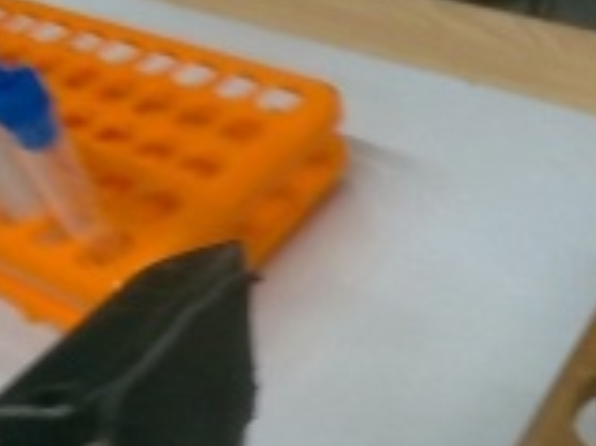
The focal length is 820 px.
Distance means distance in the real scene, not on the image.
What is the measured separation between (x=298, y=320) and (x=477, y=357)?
0.226 feet

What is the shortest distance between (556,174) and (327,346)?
0.122m

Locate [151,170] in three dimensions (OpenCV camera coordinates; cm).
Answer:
(-4.9, -1.8, 30.5)

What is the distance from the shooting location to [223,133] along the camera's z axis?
317 mm

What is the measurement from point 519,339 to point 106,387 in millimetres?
224

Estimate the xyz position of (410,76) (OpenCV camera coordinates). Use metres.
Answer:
(0.057, -0.072, 0.402)

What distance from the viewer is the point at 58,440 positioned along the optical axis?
0.067 metres

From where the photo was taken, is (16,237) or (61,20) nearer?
(16,237)

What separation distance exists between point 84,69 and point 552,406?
10.84 inches

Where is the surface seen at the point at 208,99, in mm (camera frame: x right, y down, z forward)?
(-32, -48, 333)

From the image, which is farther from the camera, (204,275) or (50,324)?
(50,324)

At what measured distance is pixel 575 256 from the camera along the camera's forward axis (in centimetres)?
29.2

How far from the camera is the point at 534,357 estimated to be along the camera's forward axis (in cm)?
26.5

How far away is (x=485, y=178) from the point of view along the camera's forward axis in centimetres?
33.6

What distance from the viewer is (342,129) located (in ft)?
1.250

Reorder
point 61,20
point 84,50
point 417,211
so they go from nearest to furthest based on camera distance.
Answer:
1. point 417,211
2. point 84,50
3. point 61,20

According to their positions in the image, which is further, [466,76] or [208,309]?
[466,76]

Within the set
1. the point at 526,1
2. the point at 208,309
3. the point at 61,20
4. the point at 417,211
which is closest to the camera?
the point at 208,309

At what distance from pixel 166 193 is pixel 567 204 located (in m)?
0.151

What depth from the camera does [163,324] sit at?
78 millimetres

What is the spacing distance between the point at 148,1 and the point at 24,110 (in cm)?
29.7

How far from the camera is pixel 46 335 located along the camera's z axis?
1.071 ft

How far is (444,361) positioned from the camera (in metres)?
0.272
